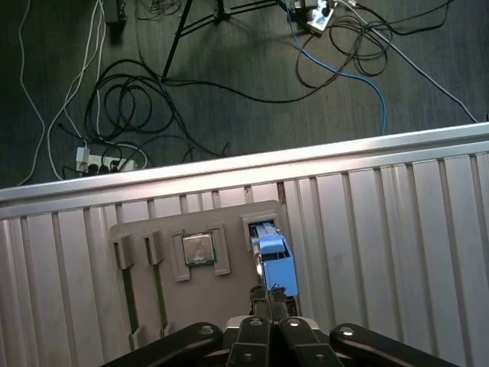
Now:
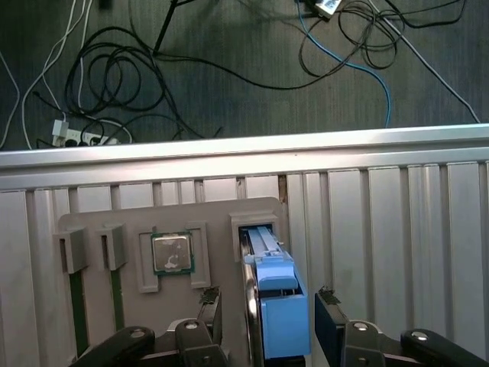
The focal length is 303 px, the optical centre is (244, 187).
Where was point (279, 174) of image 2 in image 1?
[277, 182]
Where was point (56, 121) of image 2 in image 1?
[78, 148]
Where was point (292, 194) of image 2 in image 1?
[289, 196]
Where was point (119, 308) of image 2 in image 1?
[160, 295]
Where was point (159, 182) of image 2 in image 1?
[184, 195]
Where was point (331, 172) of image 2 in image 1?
[319, 177]
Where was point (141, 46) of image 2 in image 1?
[150, 74]
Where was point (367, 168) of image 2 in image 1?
[347, 171]
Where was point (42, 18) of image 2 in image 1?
[61, 58]
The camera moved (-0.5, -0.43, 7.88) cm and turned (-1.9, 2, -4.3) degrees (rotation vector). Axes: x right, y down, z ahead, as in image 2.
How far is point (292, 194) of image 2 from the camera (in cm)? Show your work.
Same point in image 1: (289, 196)
Lens distortion: small
Corrected for the turn = (289, 196) rotated by (1.9, -2, 4.3) degrees = (278, 189)
Parallax in x = 278 - 292 = -14 px
Pixels from centre = 278 - 244 = 34 px
Depth = (focal length × move right - pixels from centre × move ahead) / parallax = (303 × (-0.5) - 34 × 7.88) / (-14) = (-151.5 - 267.92) / (-14) = -419.42 / (-14) = 30.0 cm
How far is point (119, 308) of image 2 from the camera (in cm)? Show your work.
Same point in image 1: (160, 295)
Lens distortion: small
Corrected for the turn = (160, 295) rotated by (1.9, -2, 4.3) degrees = (142, 278)
Parallax in y = 278 - 308 = -30 px
Pixels from centre = 278 - 187 = 91 px
Depth = (focal length × move down - pixels from centre × move ahead) / parallax = (303 × (-0.43) - 91 × 7.88) / (-30) = (-130.29 - 717.08) / (-30) = -847.37 / (-30) = 28.2 cm
